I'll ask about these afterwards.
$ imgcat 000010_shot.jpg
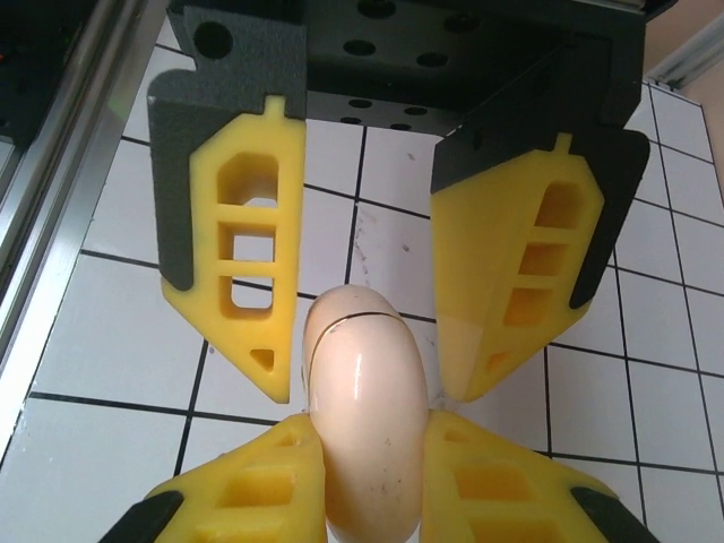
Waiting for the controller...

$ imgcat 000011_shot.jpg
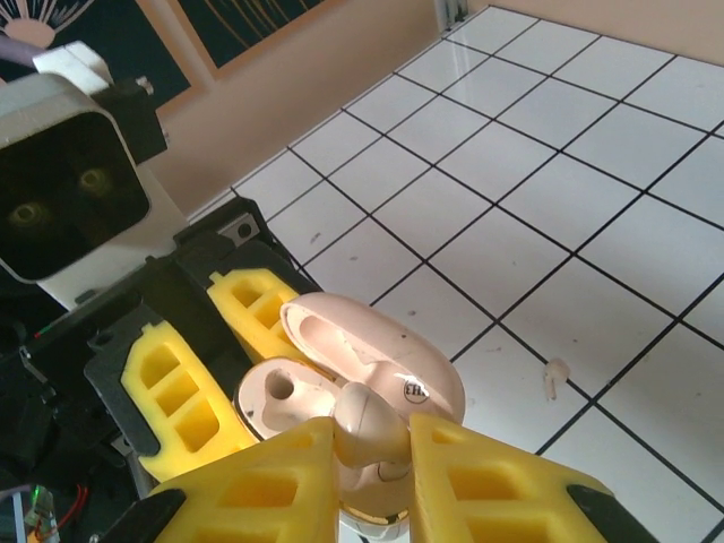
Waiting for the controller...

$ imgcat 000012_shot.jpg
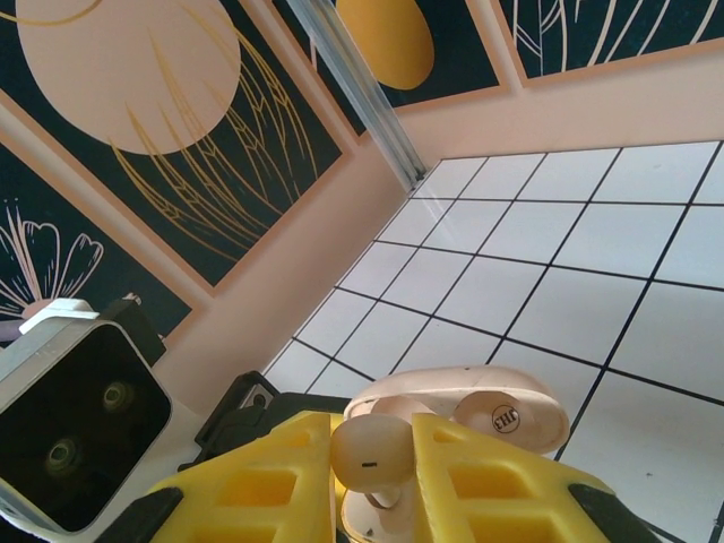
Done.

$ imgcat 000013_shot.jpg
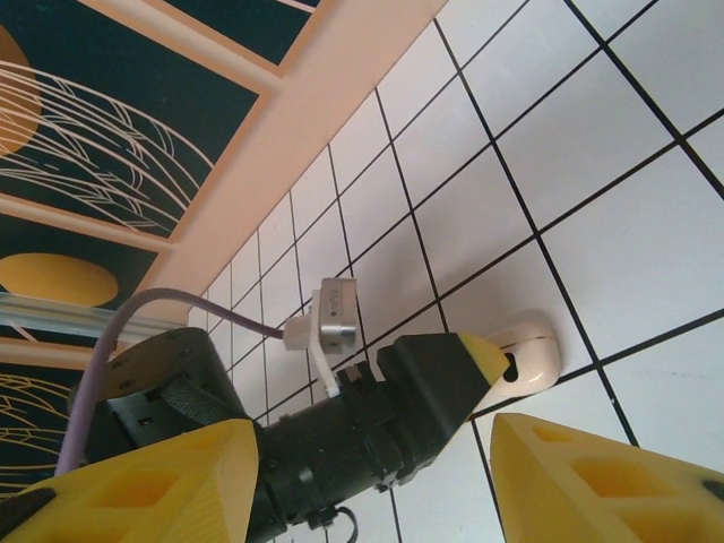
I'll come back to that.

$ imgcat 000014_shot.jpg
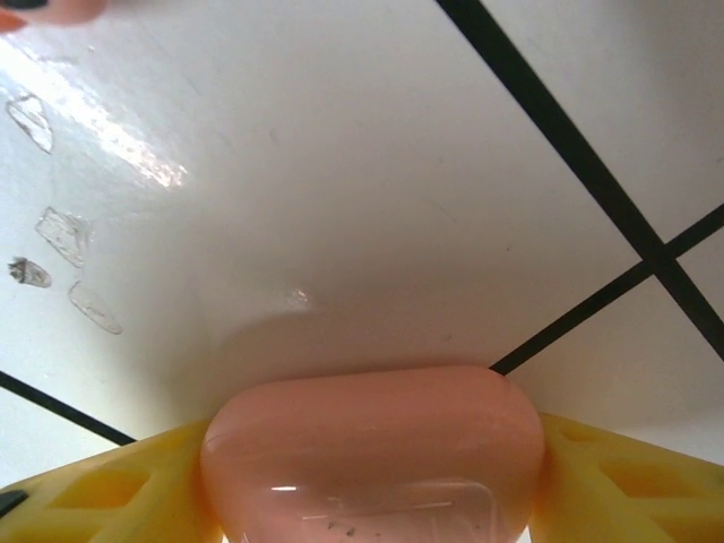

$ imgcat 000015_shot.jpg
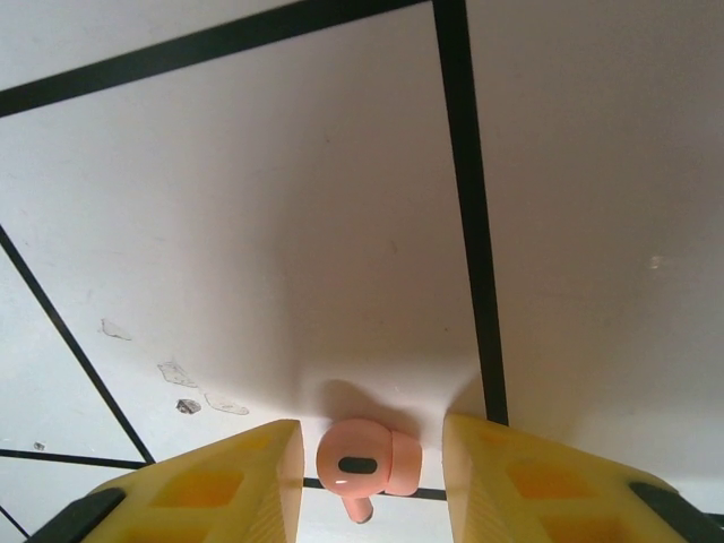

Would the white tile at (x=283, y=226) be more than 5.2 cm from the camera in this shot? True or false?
True.
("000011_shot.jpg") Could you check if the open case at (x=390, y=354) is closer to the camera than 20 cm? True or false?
True.
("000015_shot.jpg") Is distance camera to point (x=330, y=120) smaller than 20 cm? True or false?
True.
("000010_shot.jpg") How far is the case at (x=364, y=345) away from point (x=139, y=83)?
Around 38.7 cm.
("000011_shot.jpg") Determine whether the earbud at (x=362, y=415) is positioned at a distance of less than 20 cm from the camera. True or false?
True.
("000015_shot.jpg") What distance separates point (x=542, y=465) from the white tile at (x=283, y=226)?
Around 5.7 cm.
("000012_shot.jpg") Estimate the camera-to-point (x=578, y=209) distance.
Around 51.5 cm.
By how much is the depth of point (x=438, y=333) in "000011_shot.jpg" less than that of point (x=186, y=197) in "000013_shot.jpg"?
23.3 cm.
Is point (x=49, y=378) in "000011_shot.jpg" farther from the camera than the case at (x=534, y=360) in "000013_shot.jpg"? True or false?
False.
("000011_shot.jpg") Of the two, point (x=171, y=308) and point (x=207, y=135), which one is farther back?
Point (x=207, y=135).
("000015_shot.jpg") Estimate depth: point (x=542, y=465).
Around 6.9 cm.
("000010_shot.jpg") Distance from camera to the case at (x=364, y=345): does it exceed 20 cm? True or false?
False.
